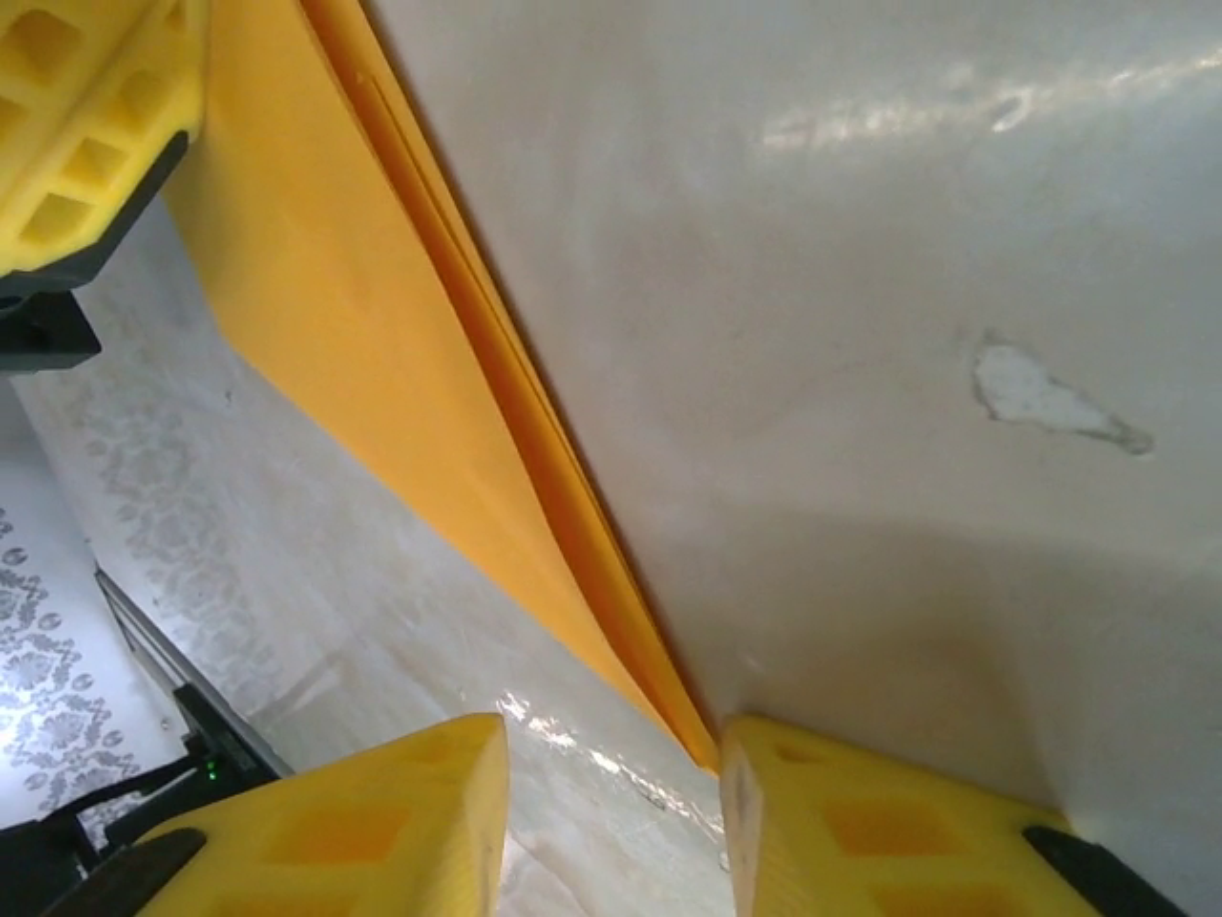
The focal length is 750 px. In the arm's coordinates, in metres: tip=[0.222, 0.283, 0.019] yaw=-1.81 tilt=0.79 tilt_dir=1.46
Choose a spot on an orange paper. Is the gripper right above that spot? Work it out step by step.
Orange paper: at (346, 277)
Going straight down, the gripper lands at: (660, 713)
Offset right in the image ≈ -0.064 m
Offset up in the image ≈ 0.045 m
Image right, in the arm's axes = (cos(yaw), sin(yaw)) = (cos(-1.81), sin(-1.81)) = (-0.237, -0.972)
Image up, in the arm's axes = (-sin(yaw), cos(yaw)) = (0.972, -0.237)
Move = offset right × image right + offset up × image up = -0.064 × (-0.237, -0.972) + 0.045 × (0.972, -0.237) = (0.059, 0.052) m
Target = tip + move = (0.222, 0.283) + (0.059, 0.052) = (0.281, 0.335) m
Distance to move = √(0.059² + 0.052²) = 0.079 m
Lined up (within 0.02 m)? 0.079 ≥ 0.02, so no
